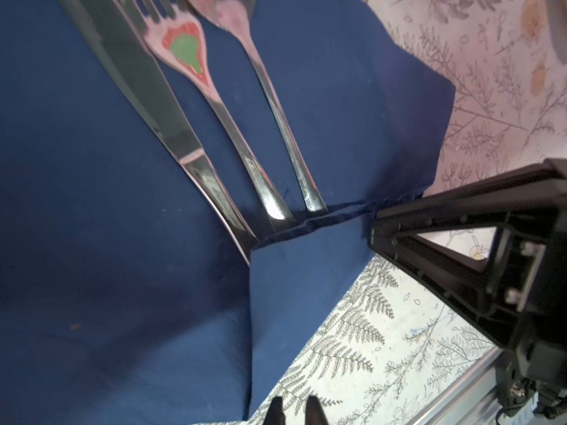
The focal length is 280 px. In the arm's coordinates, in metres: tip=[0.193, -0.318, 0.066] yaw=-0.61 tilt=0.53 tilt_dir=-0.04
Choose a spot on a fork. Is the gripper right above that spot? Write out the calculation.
Fork: pixel (173, 35)
Where the gripper would land: (253, 350)
Error right in the picture: about -0.025 m
Error up in the picture: about 0.123 m
Picture right, in the arm's axes = (cos(yaw), sin(yaw)) = (cos(-0.61), sin(-0.61)) = (0.820, -0.573)
Picture up, in the arm's axes = (-sin(yaw), cos(yaw)) = (0.573, 0.820)
Move = error right * picture right + error up * picture up = -0.025 * (0.820, -0.573) + 0.123 * (0.573, 0.820) = (0.050, 0.115) m
Goal = tip + move = (0.193, -0.318) + (0.050, 0.115) = (0.243, -0.203) m
Distance to move = sqrt(0.050^2 + 0.115^2) = 0.125 m
Lined up (within 0.02 m)? 0.125 >= 0.02, so no
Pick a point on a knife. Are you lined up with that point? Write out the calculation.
Knife: pixel (93, 8)
Where the gripper would land: (253, 350)
Error right in the picture: about -0.050 m
Error up in the picture: about 0.126 m
Picture right, in the arm's axes = (cos(yaw), sin(yaw)) = (cos(-0.61), sin(-0.61)) = (0.820, -0.573)
Picture up, in the arm's axes = (-sin(yaw), cos(yaw)) = (0.573, 0.820)
Move = error right * picture right + error up * picture up = -0.050 * (0.820, -0.573) + 0.126 * (0.573, 0.820) = (0.031, 0.132) m
Goal = tip + move = (0.193, -0.318) + (0.031, 0.132) = (0.224, -0.186) m
Distance to move = sqrt(0.031^2 + 0.132^2) = 0.136 m
Lined up (within 0.02 m)? 0.136 >= 0.02, so no
